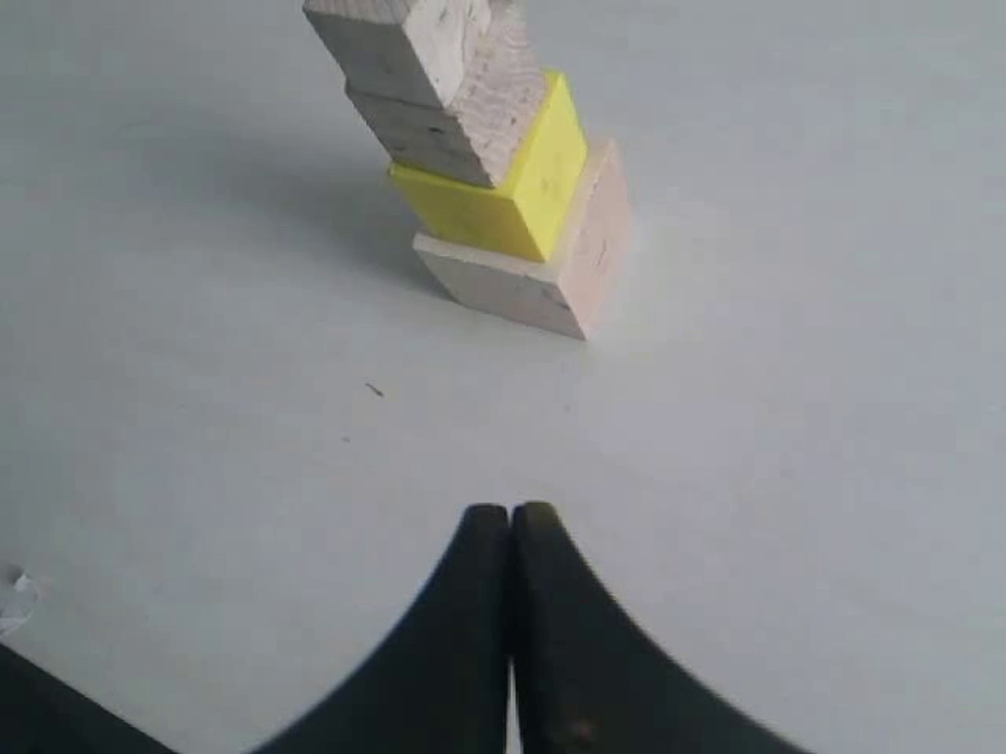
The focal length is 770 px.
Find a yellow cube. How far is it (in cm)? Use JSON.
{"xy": [514, 219], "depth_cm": 32.0}
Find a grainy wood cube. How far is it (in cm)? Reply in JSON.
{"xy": [466, 142], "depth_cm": 27.5}
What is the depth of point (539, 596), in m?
0.089
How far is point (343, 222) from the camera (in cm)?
49.6
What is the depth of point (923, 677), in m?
0.334
